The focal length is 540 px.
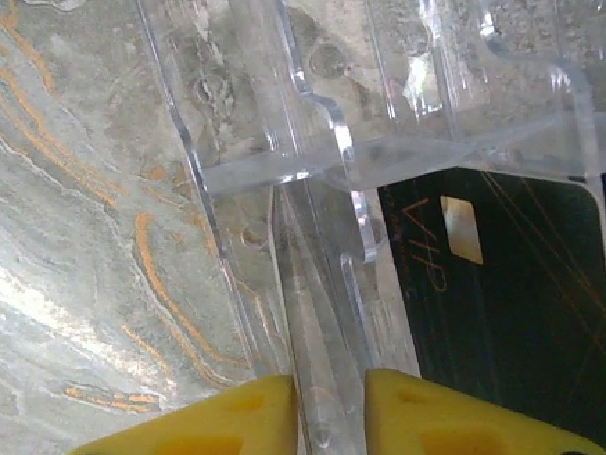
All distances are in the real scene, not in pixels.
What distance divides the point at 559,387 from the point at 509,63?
82 mm

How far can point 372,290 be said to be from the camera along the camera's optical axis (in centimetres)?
14.5

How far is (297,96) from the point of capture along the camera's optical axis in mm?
128

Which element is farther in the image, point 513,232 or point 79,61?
point 79,61

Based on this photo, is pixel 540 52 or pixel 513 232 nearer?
pixel 513 232

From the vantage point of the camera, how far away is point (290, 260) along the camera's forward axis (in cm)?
14.0

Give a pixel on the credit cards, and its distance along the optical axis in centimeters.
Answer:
(505, 303), 9.1 centimeters

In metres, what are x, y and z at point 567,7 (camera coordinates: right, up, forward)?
(0.067, 0.055, 0.129)

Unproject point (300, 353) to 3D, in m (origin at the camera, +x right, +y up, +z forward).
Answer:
(-0.001, -0.033, 0.148)

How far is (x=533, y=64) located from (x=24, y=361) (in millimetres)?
148

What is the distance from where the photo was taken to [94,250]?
13.4cm

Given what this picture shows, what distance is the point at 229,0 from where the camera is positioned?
12.0 centimetres

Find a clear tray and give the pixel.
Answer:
[436,67]

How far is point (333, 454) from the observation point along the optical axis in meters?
0.158

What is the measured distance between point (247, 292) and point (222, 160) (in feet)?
0.114

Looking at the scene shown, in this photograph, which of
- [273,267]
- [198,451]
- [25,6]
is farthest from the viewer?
[273,267]

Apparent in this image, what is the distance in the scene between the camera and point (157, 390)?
0.480 feet

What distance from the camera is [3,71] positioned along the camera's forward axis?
120mm

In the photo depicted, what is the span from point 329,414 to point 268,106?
0.086 meters
